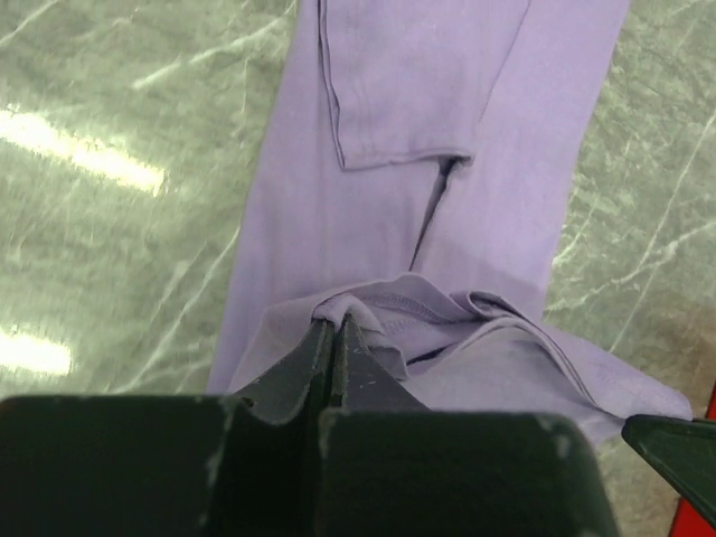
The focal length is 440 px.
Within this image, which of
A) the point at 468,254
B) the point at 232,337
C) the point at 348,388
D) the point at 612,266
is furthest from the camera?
the point at 612,266

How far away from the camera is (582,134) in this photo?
12.74 inches

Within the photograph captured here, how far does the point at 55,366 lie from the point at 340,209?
16.0cm

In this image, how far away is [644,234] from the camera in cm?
36.6

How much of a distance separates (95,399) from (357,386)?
0.186 feet

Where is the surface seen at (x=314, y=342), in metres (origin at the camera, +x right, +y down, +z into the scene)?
(-0.011, 0.018, 0.112)

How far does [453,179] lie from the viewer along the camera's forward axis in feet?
0.889

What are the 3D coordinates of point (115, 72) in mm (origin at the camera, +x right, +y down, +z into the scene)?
(-111, -92, 199)

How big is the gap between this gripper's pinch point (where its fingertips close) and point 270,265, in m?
0.099

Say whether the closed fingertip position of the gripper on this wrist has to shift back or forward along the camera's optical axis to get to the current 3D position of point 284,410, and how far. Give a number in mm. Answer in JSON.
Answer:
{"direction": "back", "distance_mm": 78}

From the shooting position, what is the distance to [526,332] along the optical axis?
0.618 ft

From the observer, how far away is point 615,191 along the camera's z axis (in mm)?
346

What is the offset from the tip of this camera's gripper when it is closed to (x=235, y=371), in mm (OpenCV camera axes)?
(-59, 36, 84)

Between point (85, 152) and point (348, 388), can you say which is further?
point (85, 152)

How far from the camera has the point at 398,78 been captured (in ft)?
0.847

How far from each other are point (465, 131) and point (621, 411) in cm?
17.3

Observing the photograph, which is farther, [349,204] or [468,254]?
[468,254]

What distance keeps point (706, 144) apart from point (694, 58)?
0.075m

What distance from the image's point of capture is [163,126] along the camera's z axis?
0.209 m

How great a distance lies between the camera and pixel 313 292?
0.813 ft

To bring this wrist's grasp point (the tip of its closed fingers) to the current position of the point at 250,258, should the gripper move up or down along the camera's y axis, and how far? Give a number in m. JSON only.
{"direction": "up", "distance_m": 0.024}

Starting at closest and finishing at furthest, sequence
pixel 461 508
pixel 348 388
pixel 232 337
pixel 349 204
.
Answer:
1. pixel 461 508
2. pixel 348 388
3. pixel 232 337
4. pixel 349 204

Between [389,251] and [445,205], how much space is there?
4.7 centimetres

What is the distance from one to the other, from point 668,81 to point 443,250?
0.264 m

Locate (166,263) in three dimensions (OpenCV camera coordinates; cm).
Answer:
(-9.4, -0.4, 21.5)

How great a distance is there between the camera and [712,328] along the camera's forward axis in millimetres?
422
